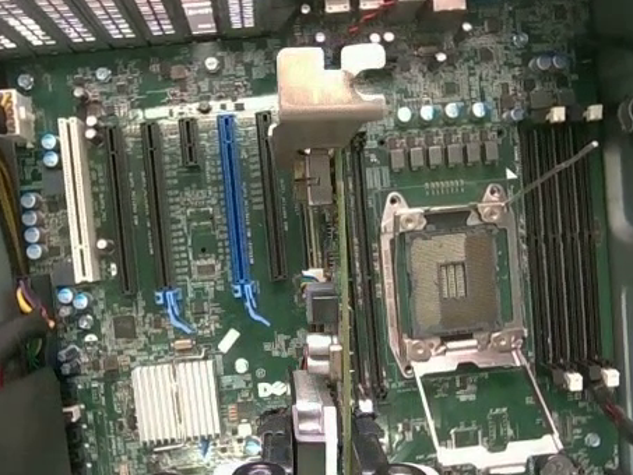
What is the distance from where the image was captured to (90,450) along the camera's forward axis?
289 millimetres

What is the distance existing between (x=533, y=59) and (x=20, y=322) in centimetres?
29.6

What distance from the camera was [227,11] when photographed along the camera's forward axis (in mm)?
268

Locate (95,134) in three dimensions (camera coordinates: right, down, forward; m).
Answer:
(-0.116, -0.054, 0.286)

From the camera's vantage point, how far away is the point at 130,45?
292mm

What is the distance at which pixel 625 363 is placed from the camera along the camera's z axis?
30.9 cm

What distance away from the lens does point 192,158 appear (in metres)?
0.29

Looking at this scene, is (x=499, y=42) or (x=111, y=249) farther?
(x=499, y=42)

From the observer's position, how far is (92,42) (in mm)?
283

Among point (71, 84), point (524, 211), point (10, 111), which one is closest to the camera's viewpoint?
point (10, 111)

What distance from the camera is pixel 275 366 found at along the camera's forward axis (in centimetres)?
29.9

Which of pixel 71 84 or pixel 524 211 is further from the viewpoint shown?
pixel 524 211

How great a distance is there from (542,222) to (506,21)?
0.11 metres

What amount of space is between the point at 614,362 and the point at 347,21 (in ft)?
0.79

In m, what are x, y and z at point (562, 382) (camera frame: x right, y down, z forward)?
(0.133, 0.079, 0.301)

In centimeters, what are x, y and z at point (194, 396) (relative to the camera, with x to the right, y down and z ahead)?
(-6.6, 8.6, 29.0)

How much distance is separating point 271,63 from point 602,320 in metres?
0.23

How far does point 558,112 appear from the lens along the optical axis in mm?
295

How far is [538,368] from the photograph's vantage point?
0.31m

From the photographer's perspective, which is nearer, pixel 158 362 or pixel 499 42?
pixel 158 362

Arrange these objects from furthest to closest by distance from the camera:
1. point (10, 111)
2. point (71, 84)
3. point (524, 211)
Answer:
point (524, 211) → point (71, 84) → point (10, 111)

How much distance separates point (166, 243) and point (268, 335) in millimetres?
75

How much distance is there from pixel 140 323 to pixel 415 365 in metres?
0.15
